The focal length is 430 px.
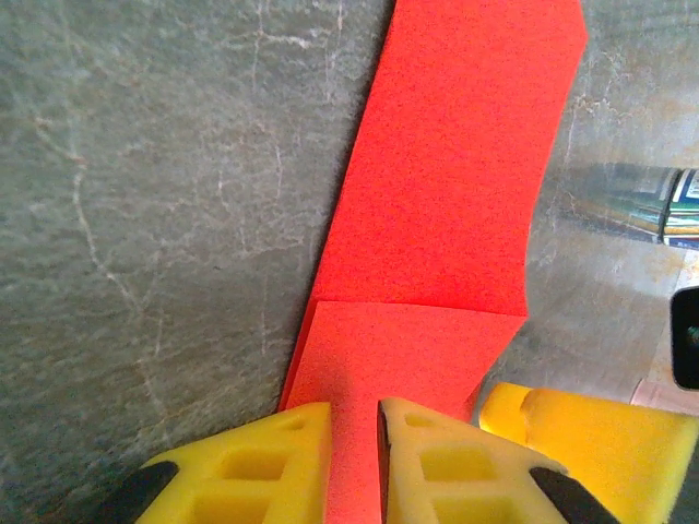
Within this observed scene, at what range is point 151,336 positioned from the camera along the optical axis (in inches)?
2.52

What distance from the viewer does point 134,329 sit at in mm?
62

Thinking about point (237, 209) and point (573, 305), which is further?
point (573, 305)

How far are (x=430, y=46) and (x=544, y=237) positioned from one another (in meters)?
0.104

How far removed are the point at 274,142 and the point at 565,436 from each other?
10.6 cm

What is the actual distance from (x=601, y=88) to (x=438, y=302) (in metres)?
0.130

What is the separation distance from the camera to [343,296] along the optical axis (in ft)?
0.300

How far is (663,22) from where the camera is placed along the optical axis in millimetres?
218

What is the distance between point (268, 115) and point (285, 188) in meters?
0.013

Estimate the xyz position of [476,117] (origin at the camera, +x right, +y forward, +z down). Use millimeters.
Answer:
(34, 111, -38)

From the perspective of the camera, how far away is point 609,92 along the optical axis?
18.4 centimetres

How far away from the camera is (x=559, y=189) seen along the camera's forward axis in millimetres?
169

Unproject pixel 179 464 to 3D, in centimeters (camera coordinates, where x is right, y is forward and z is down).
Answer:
(-2.5, 6.5, 3.1)

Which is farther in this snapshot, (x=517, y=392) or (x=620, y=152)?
(x=620, y=152)

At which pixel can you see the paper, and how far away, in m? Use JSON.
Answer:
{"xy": [448, 197], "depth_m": 0.110}

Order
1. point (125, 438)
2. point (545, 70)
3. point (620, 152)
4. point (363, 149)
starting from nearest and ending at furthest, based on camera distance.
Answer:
1. point (125, 438)
2. point (363, 149)
3. point (545, 70)
4. point (620, 152)

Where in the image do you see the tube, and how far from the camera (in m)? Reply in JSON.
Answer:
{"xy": [685, 207], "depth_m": 0.342}

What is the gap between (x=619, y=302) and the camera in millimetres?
305

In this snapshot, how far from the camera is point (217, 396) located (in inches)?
2.96
